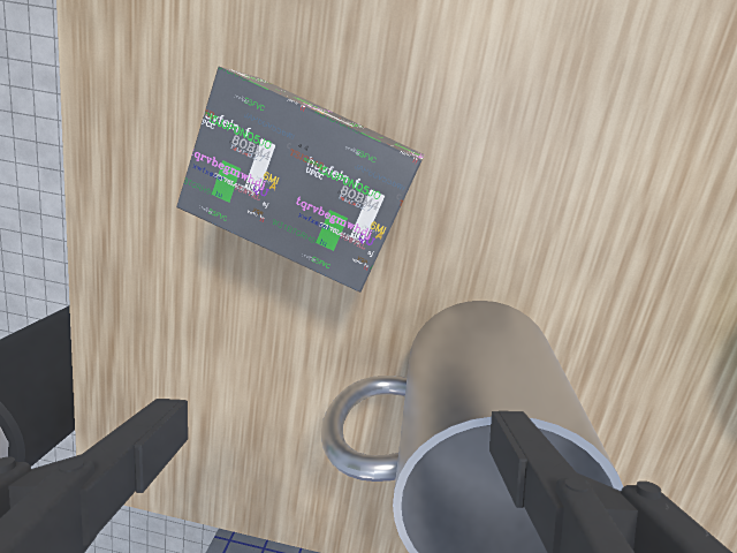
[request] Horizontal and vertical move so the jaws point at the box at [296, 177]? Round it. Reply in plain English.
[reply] Translate 2 centimetres left and 8 centimetres up.
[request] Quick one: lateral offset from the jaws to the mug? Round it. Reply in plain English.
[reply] Looks like 4 centimetres right.
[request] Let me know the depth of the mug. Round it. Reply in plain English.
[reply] Its depth is about 18 centimetres.
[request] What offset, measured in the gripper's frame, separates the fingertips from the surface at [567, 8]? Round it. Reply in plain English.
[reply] Roughly 10 centimetres right, 16 centimetres up and 9 centimetres forward.
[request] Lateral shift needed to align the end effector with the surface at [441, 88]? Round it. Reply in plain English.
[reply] 4 centimetres right or so.
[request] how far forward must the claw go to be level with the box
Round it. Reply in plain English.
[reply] Still 7 centimetres.
